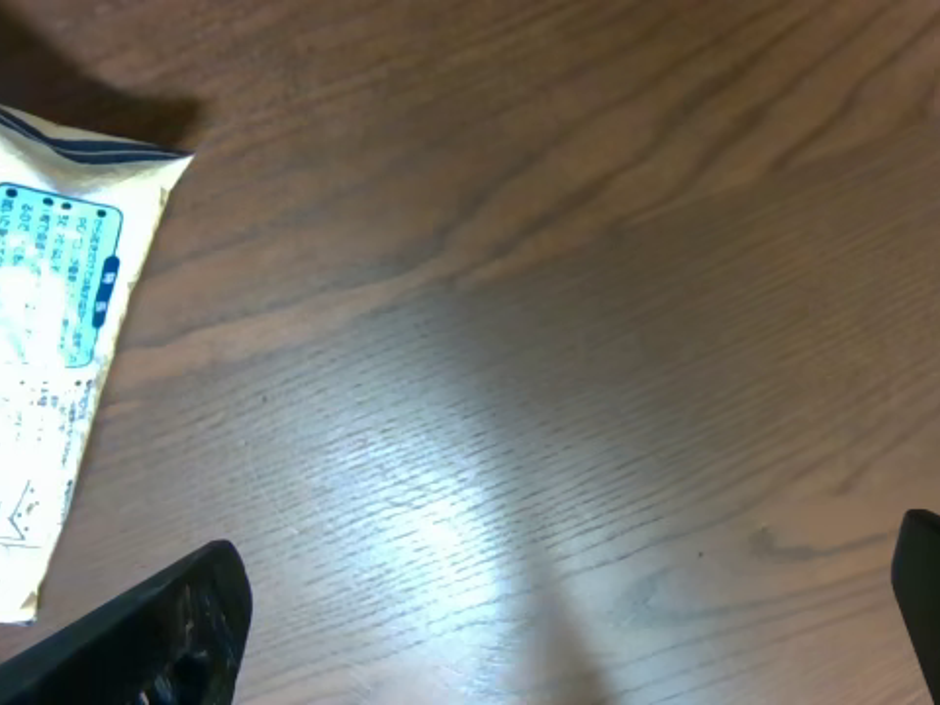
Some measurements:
How close are the fingertips to the white pouch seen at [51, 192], distance-wise? No need to be exact.
203 millimetres
